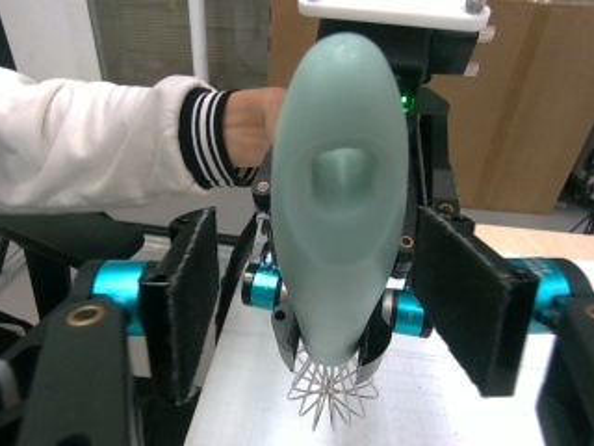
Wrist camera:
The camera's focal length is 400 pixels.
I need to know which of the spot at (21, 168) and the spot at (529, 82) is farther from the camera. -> the spot at (529, 82)
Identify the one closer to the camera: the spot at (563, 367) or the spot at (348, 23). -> the spot at (563, 367)
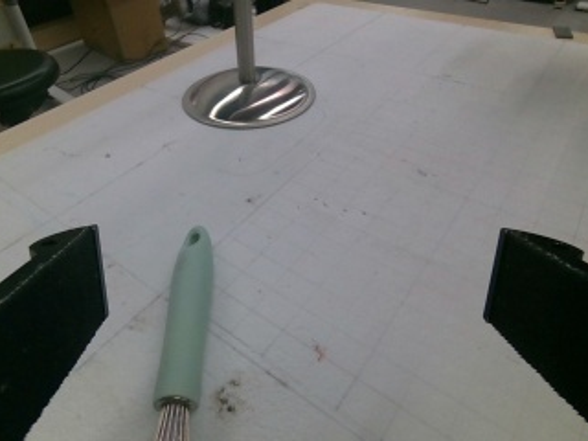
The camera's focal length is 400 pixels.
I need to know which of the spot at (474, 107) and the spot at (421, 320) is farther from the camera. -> the spot at (474, 107)
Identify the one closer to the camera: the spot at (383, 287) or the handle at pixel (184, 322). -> the handle at pixel (184, 322)
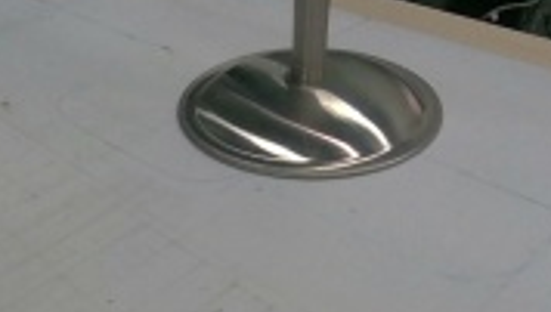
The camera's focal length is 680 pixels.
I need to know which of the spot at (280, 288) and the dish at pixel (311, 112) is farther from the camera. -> the dish at pixel (311, 112)
